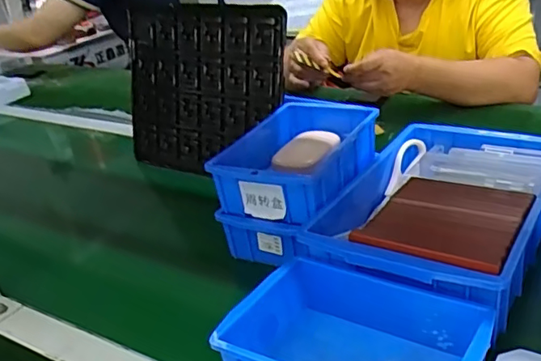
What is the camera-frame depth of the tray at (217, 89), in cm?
86.5
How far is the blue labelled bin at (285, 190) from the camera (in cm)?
68.0
